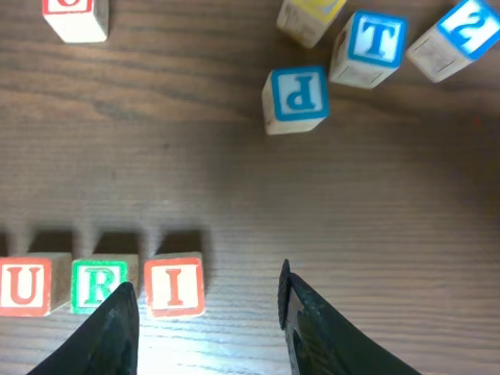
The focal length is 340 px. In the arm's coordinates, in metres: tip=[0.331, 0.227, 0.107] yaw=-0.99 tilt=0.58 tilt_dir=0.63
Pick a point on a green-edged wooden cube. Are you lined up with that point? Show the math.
Green-edged wooden cube: pixel (101, 271)
Spot straight below the gripper: (206, 275)
Gap right in the image ~ -0.056 m
Gap up in the image ~ 0.002 m
Image right, in the arm's axes = (cos(yaw), sin(yaw)) = (cos(-0.99), sin(-0.99)) = (0.549, -0.836)
Image up, in the arm's axes = (-sin(yaw), cos(yaw)) = (0.836, 0.549)
Move = gap right * image right + gap up * image up = -0.056 * (0.549, -0.836) + 0.002 * (0.836, 0.549) = (-0.029, 0.048) m
Goal = tip + move = (0.331, 0.227) + (-0.029, 0.048) = (0.302, 0.275) m
Length of the move = sqrt((-0.029)**2 + 0.048**2) = 0.056 m
Lined up (within 0.02 m)? 0.056 >= 0.02, so no
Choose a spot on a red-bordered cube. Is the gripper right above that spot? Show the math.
Red-bordered cube: pixel (173, 271)
Spot straight below the gripper: (206, 275)
Gap right in the image ~ -0.018 m
Gap up in the image ~ 0.002 m
Image right, in the arm's axes = (cos(yaw), sin(yaw)) = (cos(-0.99), sin(-0.99)) = (0.549, -0.836)
Image up, in the arm's axes = (-sin(yaw), cos(yaw)) = (0.836, 0.549)
Move = gap right * image right + gap up * image up = -0.018 * (0.549, -0.836) + 0.002 * (0.836, 0.549) = (-0.008, 0.016) m
Goal = tip + move = (0.331, 0.227) + (-0.008, 0.016) = (0.323, 0.243) m
Length of the move = sqrt((-0.008)**2 + 0.016**2) = 0.018 m
Lined up (within 0.02 m)? 0.018 < 0.02, so yes
